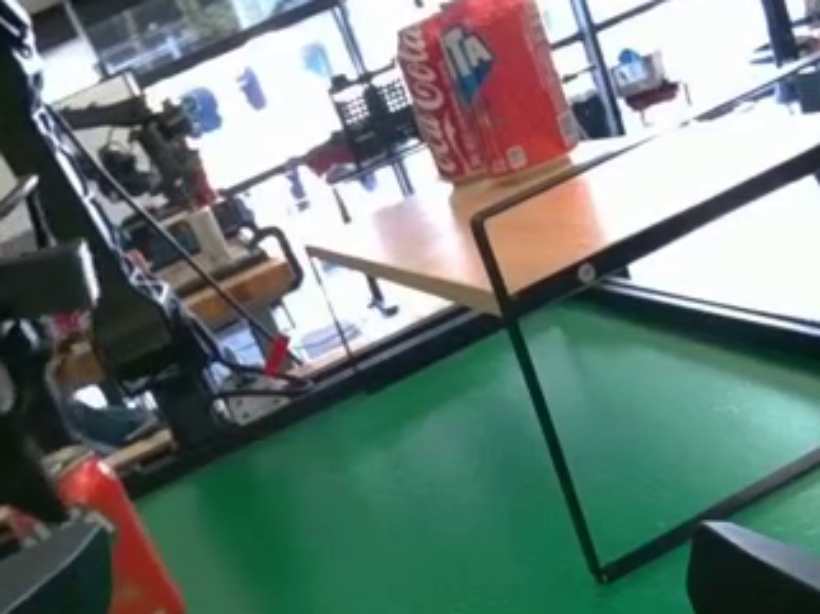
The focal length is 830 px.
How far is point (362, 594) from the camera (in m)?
0.47
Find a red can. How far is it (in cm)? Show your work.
Pixel: (495, 44)
Edges: (460, 93), (554, 61)
Apparent span = √((554 − 460)² + (93 − 61)²) = 99 px
Actual span ≈ 6.3 cm
Distance from the camera = focal length × actual span / apparent span = 830 × 6.3 / 99 = 52.8 cm
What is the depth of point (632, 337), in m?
0.65
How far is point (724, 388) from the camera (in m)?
0.52
